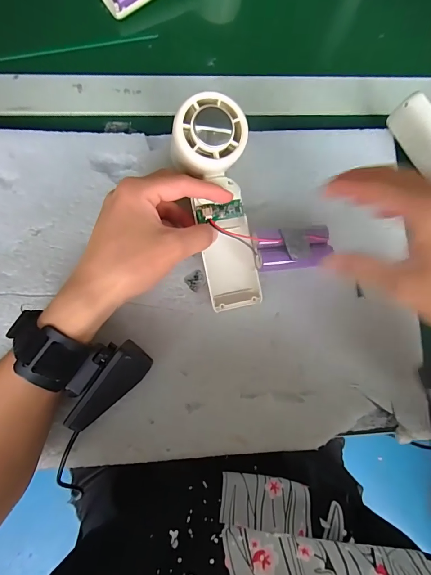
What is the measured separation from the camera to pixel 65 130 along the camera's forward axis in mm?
309

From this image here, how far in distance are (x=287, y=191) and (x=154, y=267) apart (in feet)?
0.52

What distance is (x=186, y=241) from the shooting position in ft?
0.82

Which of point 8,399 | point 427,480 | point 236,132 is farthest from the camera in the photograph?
point 427,480

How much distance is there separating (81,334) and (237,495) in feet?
0.67

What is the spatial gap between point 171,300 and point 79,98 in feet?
0.70

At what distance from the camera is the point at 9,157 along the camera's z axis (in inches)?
11.86

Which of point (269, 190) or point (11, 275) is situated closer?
point (11, 275)

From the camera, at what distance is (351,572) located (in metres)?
0.20

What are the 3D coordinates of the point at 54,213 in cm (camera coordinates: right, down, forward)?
(-14.0, -6.4, 30.1)

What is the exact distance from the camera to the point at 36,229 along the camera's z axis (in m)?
0.30

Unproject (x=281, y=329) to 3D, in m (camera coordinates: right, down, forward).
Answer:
(0.056, 0.036, 0.298)

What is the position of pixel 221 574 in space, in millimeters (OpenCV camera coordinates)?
(4, 187, 227)

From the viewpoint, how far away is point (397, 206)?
8.40 inches

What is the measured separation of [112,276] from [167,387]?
0.11 meters

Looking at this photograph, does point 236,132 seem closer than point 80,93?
Yes

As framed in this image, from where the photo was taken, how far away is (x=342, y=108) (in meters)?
0.35

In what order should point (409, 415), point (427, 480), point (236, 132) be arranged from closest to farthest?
point (236, 132)
point (409, 415)
point (427, 480)

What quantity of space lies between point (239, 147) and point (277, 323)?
0.15 meters

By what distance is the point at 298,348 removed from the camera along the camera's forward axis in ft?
0.97

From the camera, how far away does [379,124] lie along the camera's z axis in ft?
1.07

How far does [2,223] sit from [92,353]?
0.474 ft

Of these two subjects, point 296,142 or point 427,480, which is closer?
point 296,142
